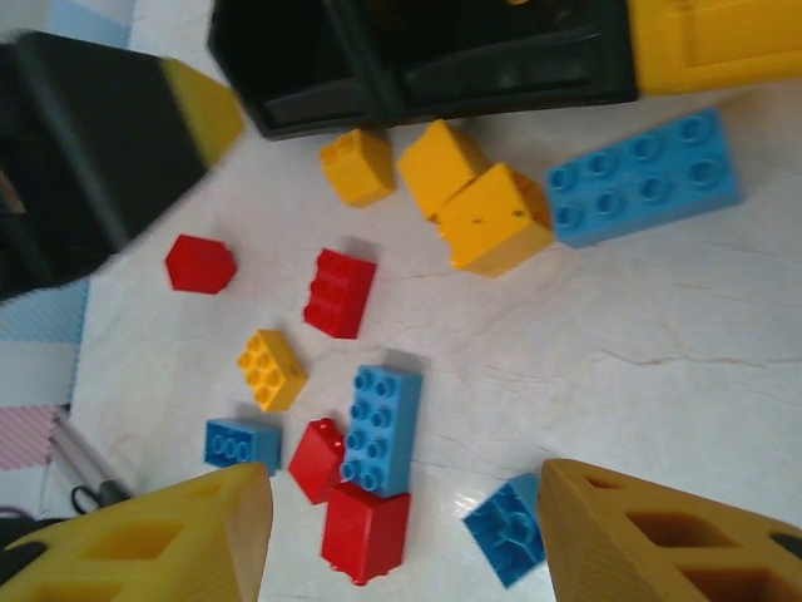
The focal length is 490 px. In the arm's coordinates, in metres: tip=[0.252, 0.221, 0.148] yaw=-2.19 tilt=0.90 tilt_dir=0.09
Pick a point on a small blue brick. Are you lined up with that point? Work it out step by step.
Small blue brick: pixel (503, 526)
Going straight down, the gripper lands at: (620, 434)
Gap right in the image ≈ -0.049 m
Gap up in the image ≈ -0.040 m
Image right, in the arm's axes = (cos(yaw), sin(yaw)) = (cos(-2.19), sin(-2.19)) = (-0.580, -0.814)
Image up, in the arm's axes = (-sin(yaw), cos(yaw)) = (0.814, -0.580)
Move = gap right × image right + gap up × image up = -0.049 × (-0.580, -0.814) + (-0.040) × (0.814, -0.580) = (-0.004, 0.063) m
Target = tip + move = (0.252, 0.221) + (-0.004, 0.063) = (0.248, 0.284) m
Distance to move = √((-0.004)² + 0.063²) = 0.063 m
Lined up (within 0.02 m)? 0.063 ≥ 0.02, so no
